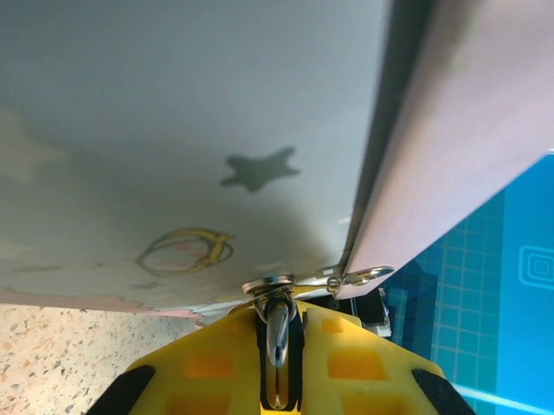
Taking the spot at column 270, row 344 as the reference, the spot at column 60, row 341 is farther away by 2.6 inches.
Between the spot at column 59, row 322 and the spot at column 509, row 286, the one lying at greater depth is the spot at column 509, row 286.
The camera depth at the spot at column 512, row 277 is 24.7 inches.
The spot at column 474, row 245 sits 25.8 inches from the camera.
The z-distance from the camera to the spot at column 490, row 369 is 23.3 inches.
